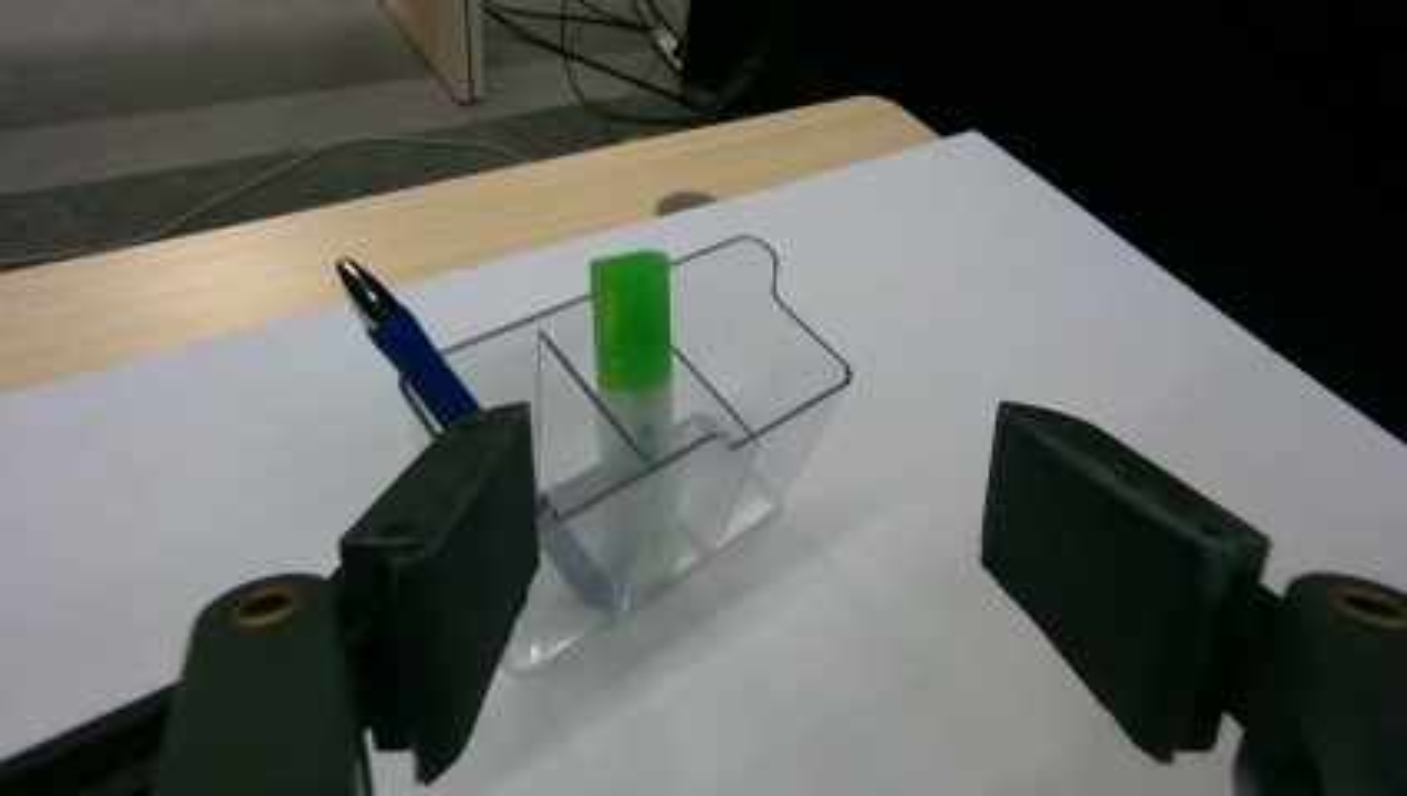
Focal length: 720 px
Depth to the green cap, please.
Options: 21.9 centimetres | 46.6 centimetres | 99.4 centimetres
21.9 centimetres

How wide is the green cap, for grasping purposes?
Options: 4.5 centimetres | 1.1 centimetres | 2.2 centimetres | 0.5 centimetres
2.2 centimetres

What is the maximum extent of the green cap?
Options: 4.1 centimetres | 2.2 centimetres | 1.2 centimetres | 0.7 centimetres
4.1 centimetres

